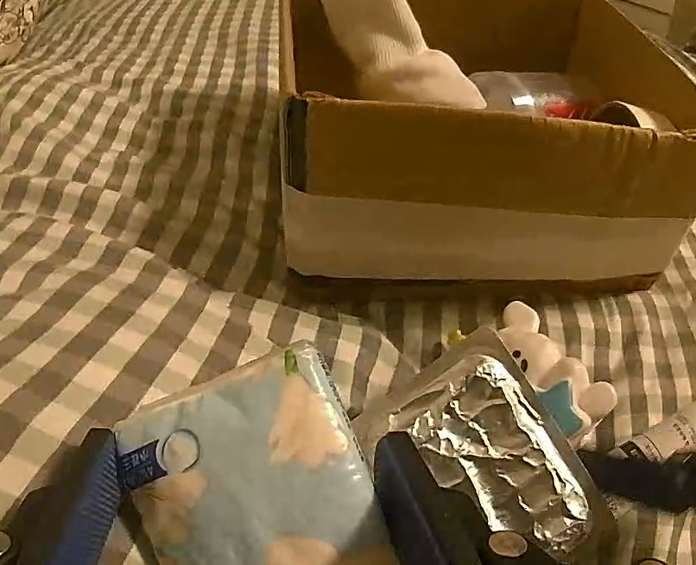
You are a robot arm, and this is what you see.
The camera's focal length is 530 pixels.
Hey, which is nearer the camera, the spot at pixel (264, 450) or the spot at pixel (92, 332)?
The spot at pixel (264, 450)
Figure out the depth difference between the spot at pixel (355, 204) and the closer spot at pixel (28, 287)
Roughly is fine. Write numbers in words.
Five centimetres
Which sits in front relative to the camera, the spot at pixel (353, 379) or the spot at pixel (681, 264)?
The spot at pixel (353, 379)
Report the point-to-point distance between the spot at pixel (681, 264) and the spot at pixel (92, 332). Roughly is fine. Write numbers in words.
Thirty-two centimetres
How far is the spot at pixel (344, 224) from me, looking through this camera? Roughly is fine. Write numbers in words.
Twenty-one centimetres
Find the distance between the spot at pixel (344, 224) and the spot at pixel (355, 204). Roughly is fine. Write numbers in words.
One centimetre
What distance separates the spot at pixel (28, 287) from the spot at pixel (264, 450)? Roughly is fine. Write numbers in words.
Eleven centimetres
